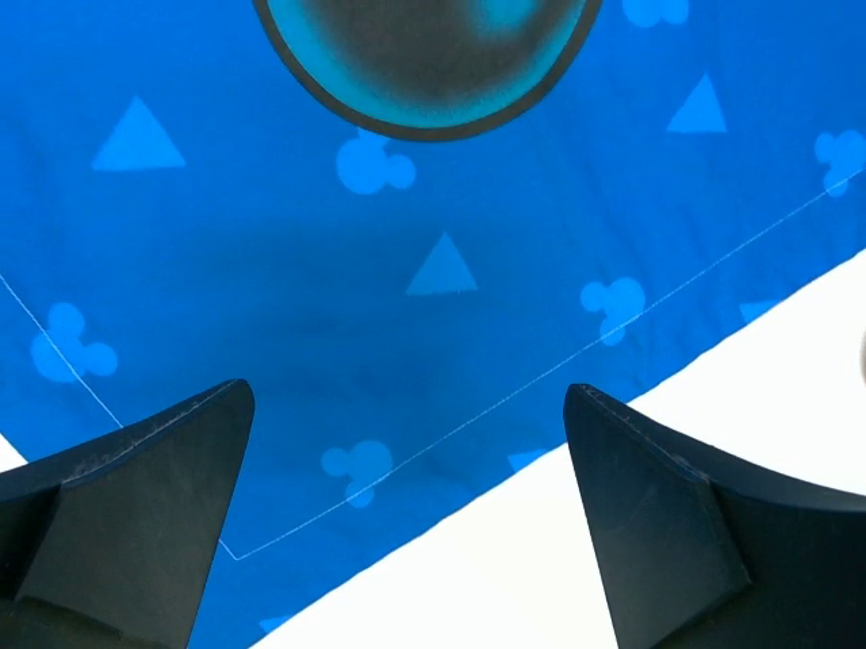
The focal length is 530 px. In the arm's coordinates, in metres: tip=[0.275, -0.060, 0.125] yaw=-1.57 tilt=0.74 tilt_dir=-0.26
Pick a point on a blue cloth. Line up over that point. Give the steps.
Blue cloth: pixel (410, 298)
Where the gripper would land: (364, 332)
Gap right in the picture ~ 0.022 m
Gap up in the picture ~ 0.016 m
Picture right, in the arm's axes = (cos(yaw), sin(yaw)) = (cos(-1.57), sin(-1.57)) = (0.001, -1.000)
Picture up, in the arm's axes = (-sin(yaw), cos(yaw)) = (1.000, 0.001)
Move = gap right * picture right + gap up * picture up = 0.022 * (0.001, -1.000) + 0.016 * (1.000, 0.001) = (0.016, -0.022) m
Goal = tip + move = (0.275, -0.060) + (0.016, -0.022) = (0.291, -0.082) m
Length of the move = sqrt(0.016**2 + (-0.022)**2) = 0.027 m
Lined up before the move (within 0.02 m)? 0.027 >= 0.02, so no
